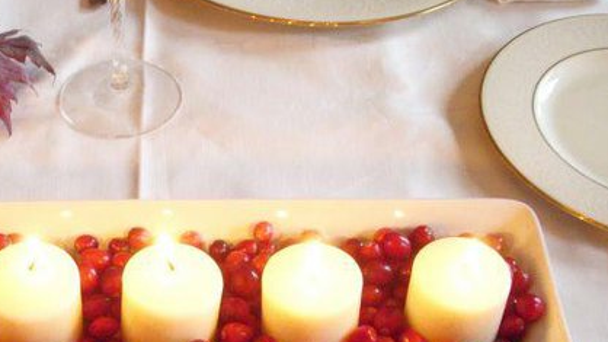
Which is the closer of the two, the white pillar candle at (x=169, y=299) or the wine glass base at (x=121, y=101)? white pillar candle
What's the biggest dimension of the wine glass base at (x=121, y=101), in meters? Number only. 0.074
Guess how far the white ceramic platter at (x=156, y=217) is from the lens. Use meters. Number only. 0.733
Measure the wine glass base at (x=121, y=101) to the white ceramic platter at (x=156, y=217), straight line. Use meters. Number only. 0.131
